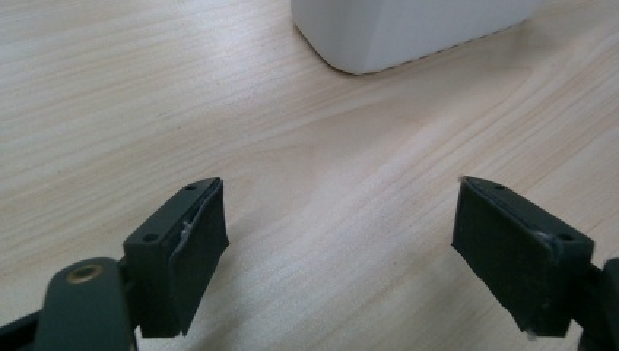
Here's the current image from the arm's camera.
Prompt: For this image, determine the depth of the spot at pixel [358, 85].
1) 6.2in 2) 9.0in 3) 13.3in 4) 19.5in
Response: 1)

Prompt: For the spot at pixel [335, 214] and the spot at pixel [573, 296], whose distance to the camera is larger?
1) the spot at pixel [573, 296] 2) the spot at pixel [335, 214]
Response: 2)

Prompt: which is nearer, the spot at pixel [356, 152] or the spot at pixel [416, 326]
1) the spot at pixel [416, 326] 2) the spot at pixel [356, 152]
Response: 1)

